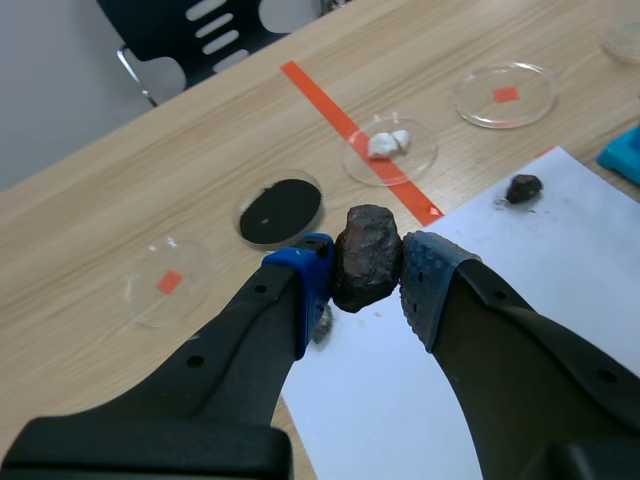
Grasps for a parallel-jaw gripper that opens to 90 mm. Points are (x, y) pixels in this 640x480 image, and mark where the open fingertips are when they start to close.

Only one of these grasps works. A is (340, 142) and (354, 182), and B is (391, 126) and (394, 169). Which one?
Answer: B

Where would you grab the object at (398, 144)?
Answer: [[383, 125], [390, 173]]

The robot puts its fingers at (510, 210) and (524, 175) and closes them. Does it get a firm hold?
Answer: Yes

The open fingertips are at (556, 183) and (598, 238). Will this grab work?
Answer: No

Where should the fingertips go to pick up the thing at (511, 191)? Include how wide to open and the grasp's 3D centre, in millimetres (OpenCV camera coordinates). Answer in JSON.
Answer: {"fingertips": [[504, 168], [540, 217]], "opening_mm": 56, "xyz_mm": [159, -45, 314]}

